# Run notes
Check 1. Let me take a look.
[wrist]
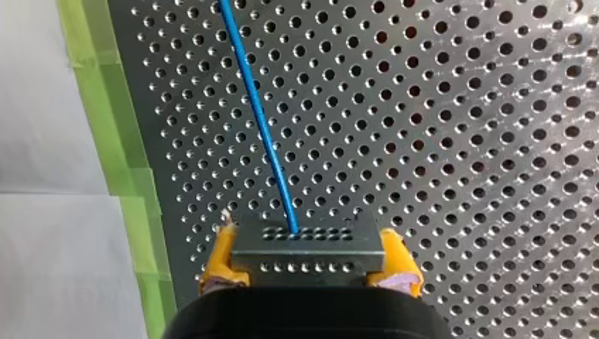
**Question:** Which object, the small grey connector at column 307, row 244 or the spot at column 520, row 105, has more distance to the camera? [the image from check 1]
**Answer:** It would be the spot at column 520, row 105.

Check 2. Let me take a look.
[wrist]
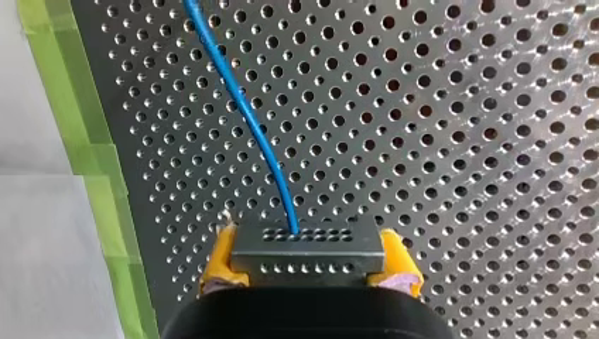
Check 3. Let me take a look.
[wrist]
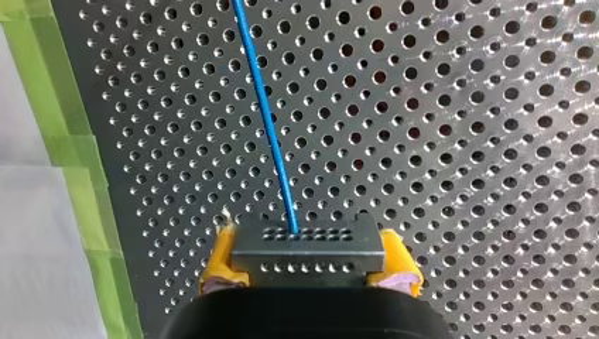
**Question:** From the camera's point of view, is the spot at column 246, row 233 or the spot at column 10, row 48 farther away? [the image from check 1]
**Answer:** The spot at column 10, row 48 is further away.

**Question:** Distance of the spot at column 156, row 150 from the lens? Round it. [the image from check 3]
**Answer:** I'd estimate 34 centimeters.

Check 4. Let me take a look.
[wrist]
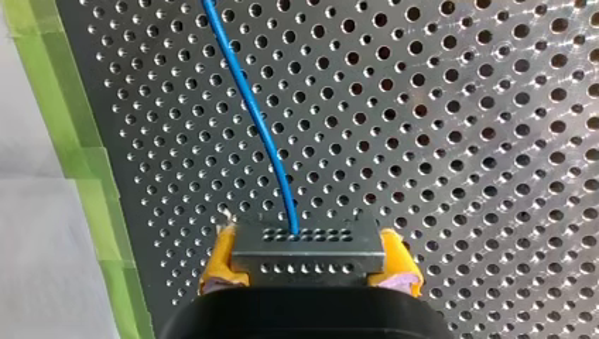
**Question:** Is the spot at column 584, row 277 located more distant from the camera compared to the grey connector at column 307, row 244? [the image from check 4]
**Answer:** yes

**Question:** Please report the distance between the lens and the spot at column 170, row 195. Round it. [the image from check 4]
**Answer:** I'd say 36 centimeters.

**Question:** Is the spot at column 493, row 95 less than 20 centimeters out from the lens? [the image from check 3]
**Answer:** no

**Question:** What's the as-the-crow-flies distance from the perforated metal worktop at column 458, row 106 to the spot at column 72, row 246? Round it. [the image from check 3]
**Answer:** I get 36 centimeters.

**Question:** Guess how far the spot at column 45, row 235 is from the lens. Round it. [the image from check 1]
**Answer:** Close to 45 centimeters.

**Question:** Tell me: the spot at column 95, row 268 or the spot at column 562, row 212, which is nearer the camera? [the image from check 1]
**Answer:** The spot at column 562, row 212 is in front.

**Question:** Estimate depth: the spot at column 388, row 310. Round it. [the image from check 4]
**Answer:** Roughly 9 centimeters from the viewpoint.

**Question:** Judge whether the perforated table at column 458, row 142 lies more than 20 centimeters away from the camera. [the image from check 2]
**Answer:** yes

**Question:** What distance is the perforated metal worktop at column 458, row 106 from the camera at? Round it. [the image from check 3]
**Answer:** It's about 28 centimeters away.

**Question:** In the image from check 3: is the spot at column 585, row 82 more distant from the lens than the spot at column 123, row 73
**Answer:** no

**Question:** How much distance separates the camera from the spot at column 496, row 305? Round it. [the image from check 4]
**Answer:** 32 centimeters.

